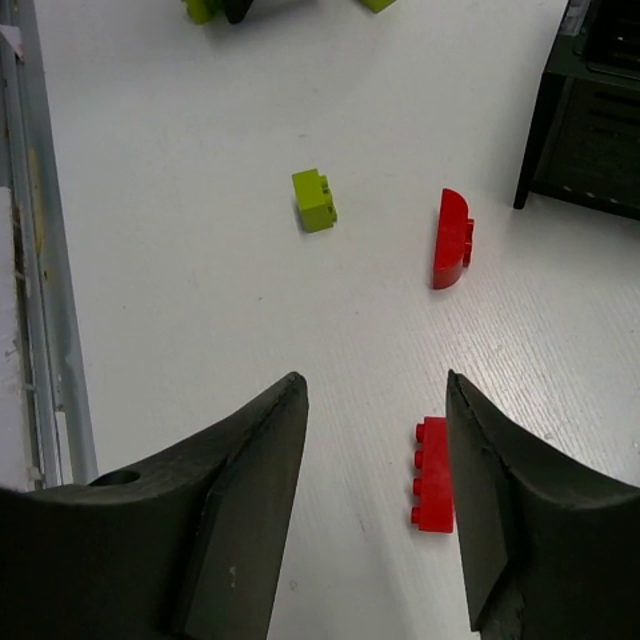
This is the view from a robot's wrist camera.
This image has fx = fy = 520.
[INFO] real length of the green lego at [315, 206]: 4.3 cm
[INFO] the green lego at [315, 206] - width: 2.5 cm
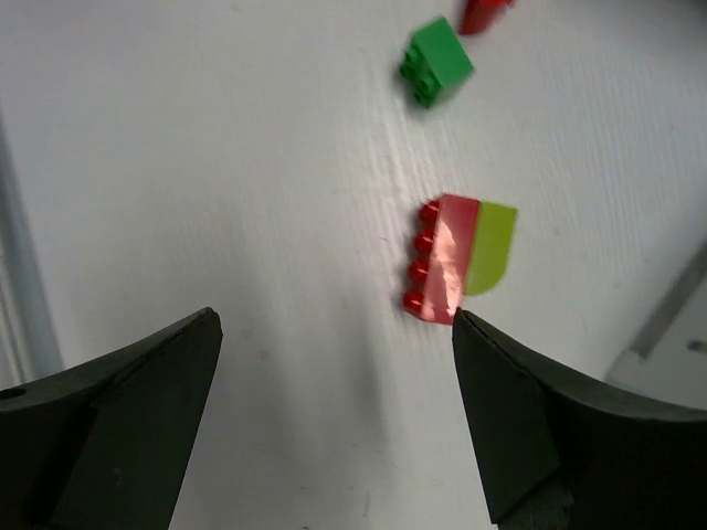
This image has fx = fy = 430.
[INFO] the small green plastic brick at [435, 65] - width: 3.5 cm
